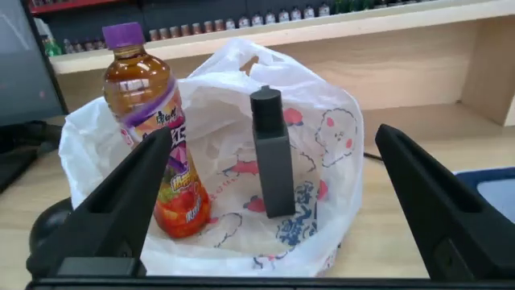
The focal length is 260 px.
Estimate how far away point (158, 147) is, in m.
0.103
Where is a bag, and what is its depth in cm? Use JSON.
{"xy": [247, 245], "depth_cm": 26.5}
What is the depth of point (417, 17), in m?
0.320
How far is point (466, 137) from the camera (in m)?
0.385
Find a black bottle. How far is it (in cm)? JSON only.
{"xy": [270, 130], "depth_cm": 25.8}
